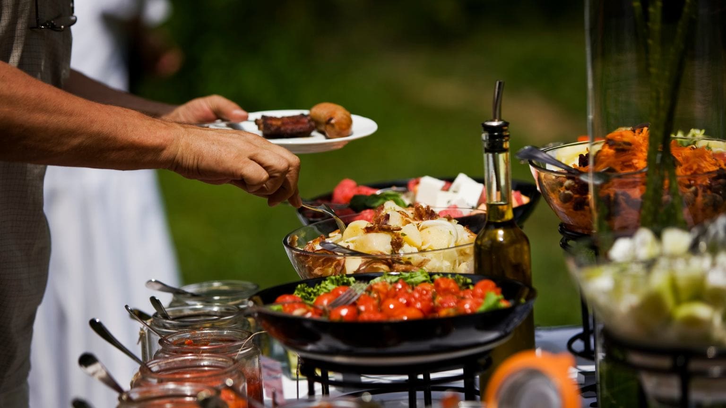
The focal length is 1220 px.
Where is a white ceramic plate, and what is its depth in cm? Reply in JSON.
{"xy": [314, 138], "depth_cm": 172.5}
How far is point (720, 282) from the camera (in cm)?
96.8
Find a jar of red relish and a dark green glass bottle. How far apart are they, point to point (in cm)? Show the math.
Jar of red relish: pixel (194, 371), depth ≈ 115.1 cm
Dark green glass bottle: pixel (502, 229), depth ≈ 123.0 cm
Difference across the image ≈ 32.8 cm
Depth difference = 123.0 - 115.1 = 7.9 cm
Total distance = √(difference across the image² + depth difference²) = √(32.8² + 7.9²) = 33.7 cm
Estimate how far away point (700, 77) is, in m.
1.202
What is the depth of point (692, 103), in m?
1.209
